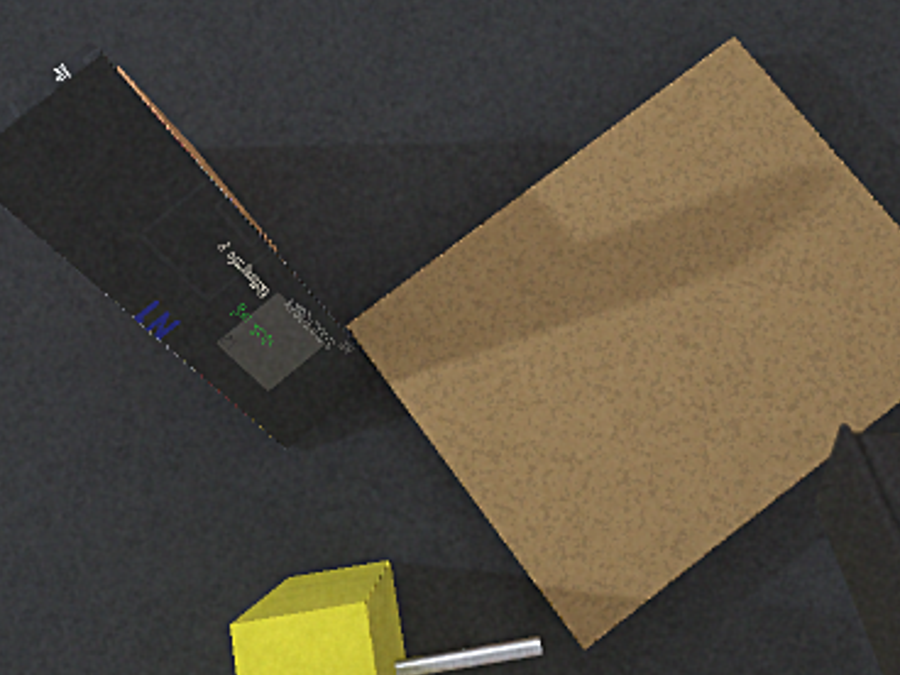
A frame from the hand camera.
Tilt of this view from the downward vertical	5 deg
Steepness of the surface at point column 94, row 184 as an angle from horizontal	59 deg
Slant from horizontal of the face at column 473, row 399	0 deg
